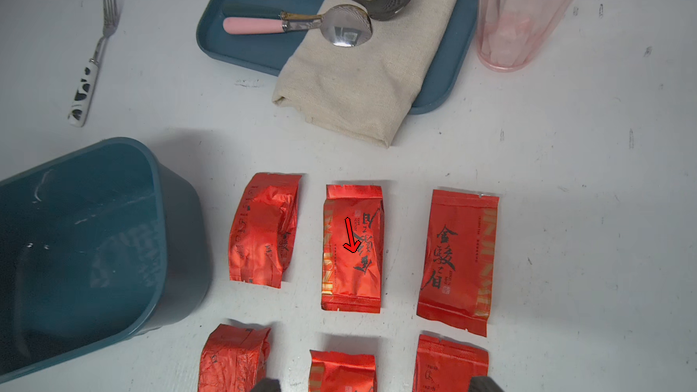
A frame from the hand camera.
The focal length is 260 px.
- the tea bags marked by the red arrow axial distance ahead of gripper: 13.4 cm.
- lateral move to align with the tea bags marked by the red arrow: Left: 0.4 cm.
